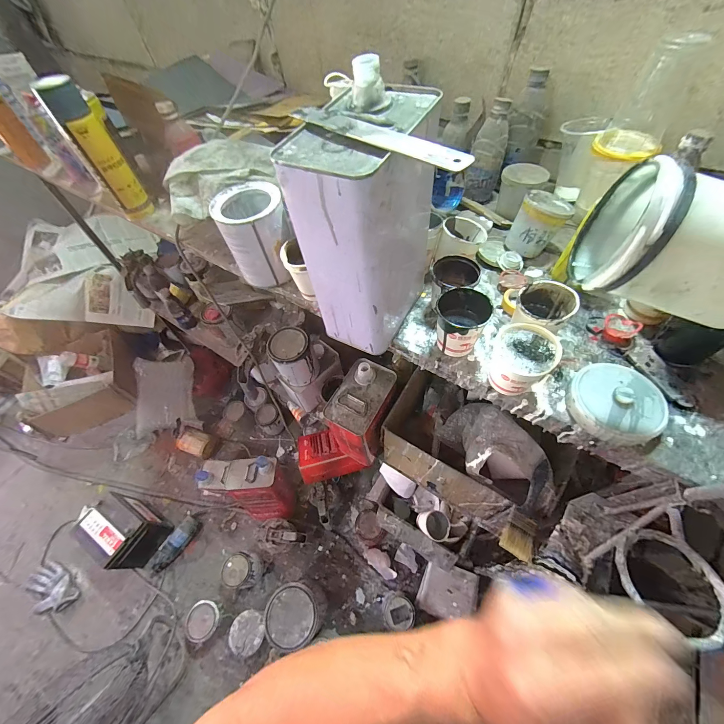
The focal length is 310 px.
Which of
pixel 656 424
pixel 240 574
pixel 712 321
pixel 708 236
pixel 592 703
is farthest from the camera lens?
pixel 240 574

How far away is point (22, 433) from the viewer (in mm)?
1336

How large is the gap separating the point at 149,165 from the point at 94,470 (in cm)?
132.2

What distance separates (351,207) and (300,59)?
824 mm

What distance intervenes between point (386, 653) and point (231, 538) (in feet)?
3.834

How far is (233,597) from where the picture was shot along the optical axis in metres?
1.091

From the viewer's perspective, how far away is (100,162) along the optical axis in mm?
582

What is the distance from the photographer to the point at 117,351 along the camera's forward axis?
1.429 m

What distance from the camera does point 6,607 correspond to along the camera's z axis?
1.085 m

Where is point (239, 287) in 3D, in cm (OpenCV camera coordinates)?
(-48.3, -29.2, 122.5)

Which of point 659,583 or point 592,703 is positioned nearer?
point 592,703

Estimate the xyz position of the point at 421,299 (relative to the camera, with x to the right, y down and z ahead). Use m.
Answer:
(0.098, -0.104, 0.513)

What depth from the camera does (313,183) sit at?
0.264 m

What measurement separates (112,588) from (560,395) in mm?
1590

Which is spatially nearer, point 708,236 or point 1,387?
point 708,236

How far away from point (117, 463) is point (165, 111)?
1.345 m

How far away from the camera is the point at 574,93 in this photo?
566mm

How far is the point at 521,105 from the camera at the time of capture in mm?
561

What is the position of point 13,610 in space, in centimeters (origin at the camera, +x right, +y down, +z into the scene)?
(-120.9, 86.5, 108.0)

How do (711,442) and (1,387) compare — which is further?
(1,387)

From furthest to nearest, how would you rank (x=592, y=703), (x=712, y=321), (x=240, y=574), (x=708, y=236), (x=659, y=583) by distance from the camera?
(x=240, y=574) > (x=659, y=583) > (x=712, y=321) > (x=708, y=236) > (x=592, y=703)

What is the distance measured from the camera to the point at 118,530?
1.022 meters

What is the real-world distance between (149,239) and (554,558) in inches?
75.43
